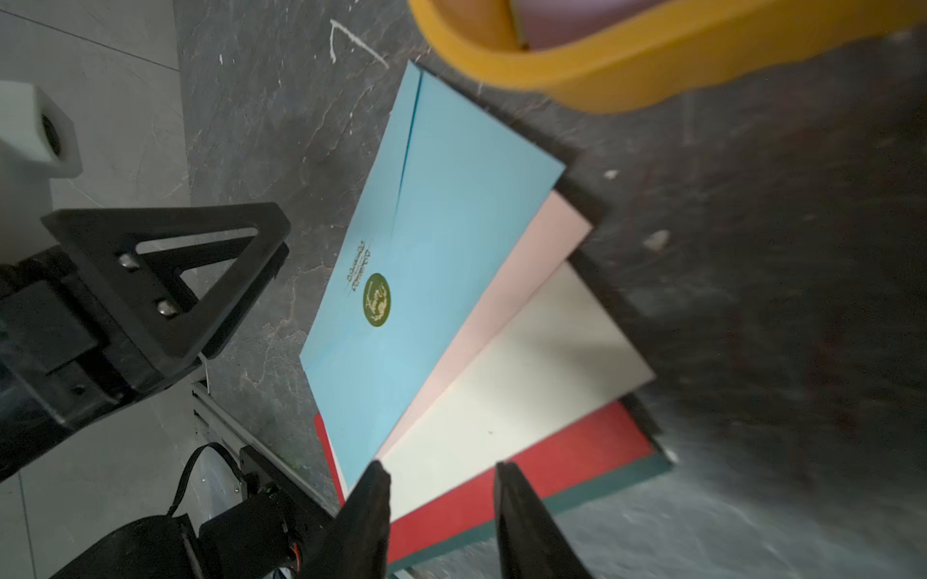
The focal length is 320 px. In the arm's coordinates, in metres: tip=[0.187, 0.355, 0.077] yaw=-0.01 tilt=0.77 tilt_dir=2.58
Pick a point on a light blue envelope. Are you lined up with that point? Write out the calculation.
Light blue envelope: pixel (461, 182)
Where the gripper would land if it went straight down: (536, 404)
Error right in the picture: about -0.039 m
Error up in the picture: about 0.094 m
Picture right, in the arm's axes = (cos(yaw), sin(yaw)) = (cos(-0.01), sin(-0.01)) = (1.000, -0.010)
Picture up, in the arm's axes = (-sin(yaw), cos(yaw)) = (0.010, 1.000)
Move = error right * picture right + error up * picture up = -0.039 * (1.000, -0.010) + 0.094 * (0.010, 1.000) = (-0.038, 0.094) m
Target = tip + move = (0.187, 0.355) + (-0.038, 0.094) = (0.149, 0.449) m
Distance to move = sqrt((-0.038)^2 + 0.094^2) = 0.101 m
Lined up (within 0.02 m)? 0.101 >= 0.02, so no
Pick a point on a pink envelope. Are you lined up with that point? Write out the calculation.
Pink envelope: pixel (558, 227)
Where the gripper would land if it went straight down: (536, 404)
Error right in the picture: about 0.008 m
Error up in the picture: about 0.071 m
Picture right, in the arm's axes = (cos(yaw), sin(yaw)) = (cos(-0.01), sin(-0.01)) = (1.000, -0.010)
Picture up, in the arm's axes = (-sin(yaw), cos(yaw)) = (0.010, 1.000)
Move = error right * picture right + error up * picture up = 0.008 * (1.000, -0.010) + 0.071 * (0.010, 1.000) = (0.009, 0.071) m
Target = tip + move = (0.187, 0.355) + (0.009, 0.071) = (0.196, 0.426) m
Distance to move = sqrt(0.009^2 + 0.071^2) = 0.072 m
Lined up (within 0.02 m)? 0.072 >= 0.02, so no
